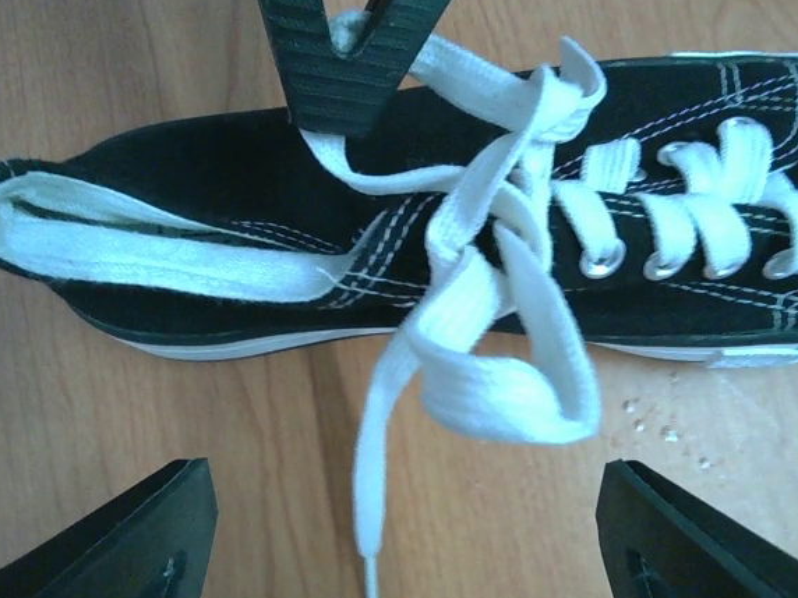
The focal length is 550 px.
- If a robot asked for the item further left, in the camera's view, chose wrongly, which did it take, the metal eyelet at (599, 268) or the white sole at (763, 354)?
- the white sole
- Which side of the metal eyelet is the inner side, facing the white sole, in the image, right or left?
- right
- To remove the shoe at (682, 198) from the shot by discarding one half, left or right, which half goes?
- right
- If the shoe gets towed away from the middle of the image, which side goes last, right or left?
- left
